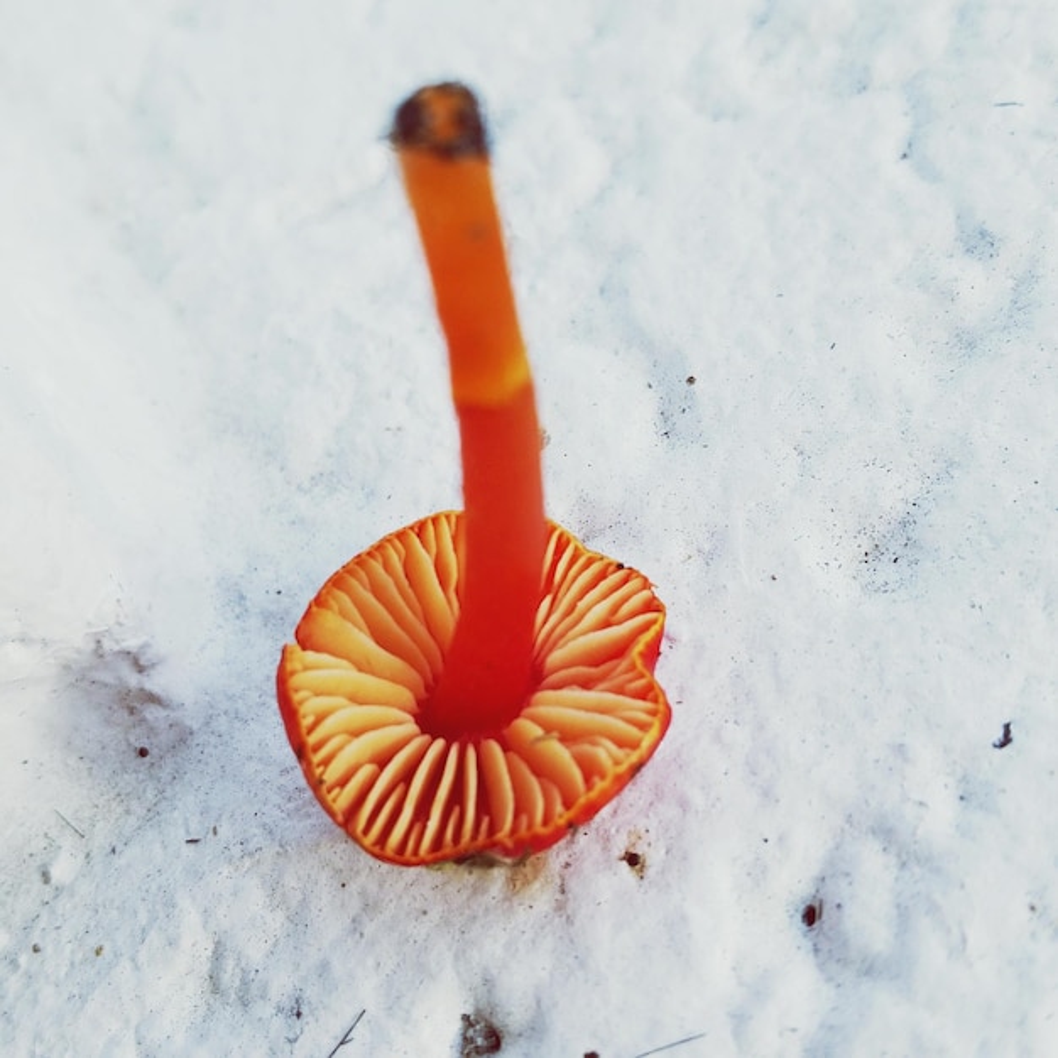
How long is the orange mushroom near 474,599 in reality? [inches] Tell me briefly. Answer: I'd put the orange mushroom near 474,599 at 2.0 in.
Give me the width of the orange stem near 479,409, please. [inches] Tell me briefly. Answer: Around 0.2 in, I'd say.
